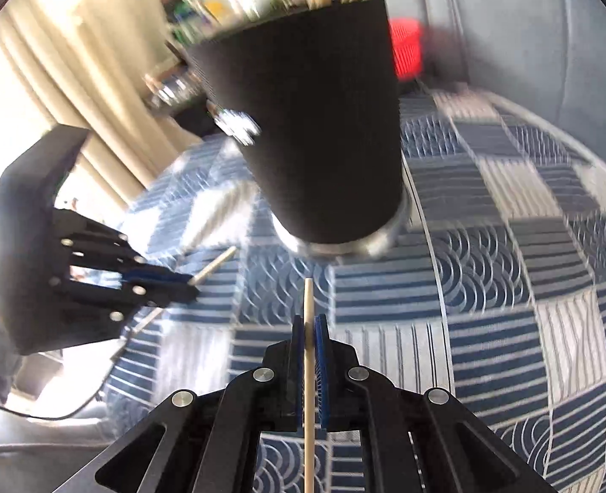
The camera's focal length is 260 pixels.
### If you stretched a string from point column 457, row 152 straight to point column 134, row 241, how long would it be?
~38.1 cm.

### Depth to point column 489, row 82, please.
~23.8 cm.

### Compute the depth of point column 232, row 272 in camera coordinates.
~21.0 cm.

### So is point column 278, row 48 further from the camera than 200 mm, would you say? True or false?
False.

